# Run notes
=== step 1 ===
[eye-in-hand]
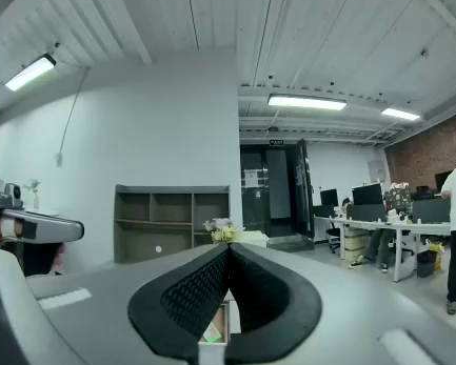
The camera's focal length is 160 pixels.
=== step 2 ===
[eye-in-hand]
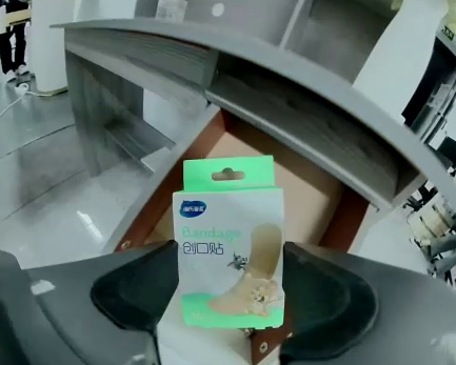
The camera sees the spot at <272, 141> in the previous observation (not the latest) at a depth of 3.42 meters.
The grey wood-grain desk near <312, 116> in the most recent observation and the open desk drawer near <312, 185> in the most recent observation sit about 0.09 meters from each other.
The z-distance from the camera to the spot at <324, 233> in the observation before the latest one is 3.64 meters.
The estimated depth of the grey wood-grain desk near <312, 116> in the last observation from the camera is 0.13 meters.
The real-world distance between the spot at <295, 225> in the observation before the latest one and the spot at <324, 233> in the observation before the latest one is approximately 0.79 meters.
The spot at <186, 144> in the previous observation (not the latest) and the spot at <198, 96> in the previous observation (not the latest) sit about 0.50 meters from each other.
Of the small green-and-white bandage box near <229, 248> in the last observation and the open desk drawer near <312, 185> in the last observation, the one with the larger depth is the open desk drawer.
